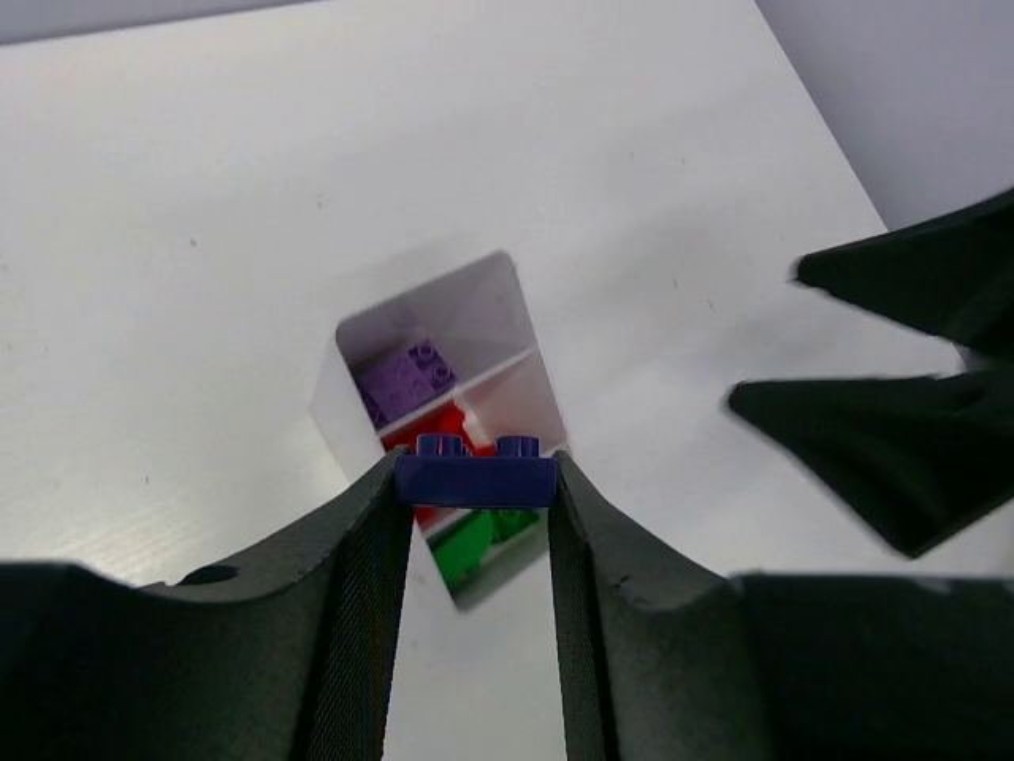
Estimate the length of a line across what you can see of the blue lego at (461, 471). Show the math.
Actual size ≈ 3.2 cm
Edge pixels: (395, 470), (556, 473)
Apparent size = sqrt((556 - 395)^2 + (473 - 470)^2) = 161 px
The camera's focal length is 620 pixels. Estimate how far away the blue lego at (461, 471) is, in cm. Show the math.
Depth = focal length * actual size / apparent size = 620 * 3.2 / 161 = 12.3 cm
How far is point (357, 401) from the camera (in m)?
0.26
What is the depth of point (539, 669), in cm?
38.3
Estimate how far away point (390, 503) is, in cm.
11.4
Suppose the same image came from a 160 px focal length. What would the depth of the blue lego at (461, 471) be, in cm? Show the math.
Depth = focal length * actual size / apparent size = 160 * 3.2 / 161 = 3.2 cm
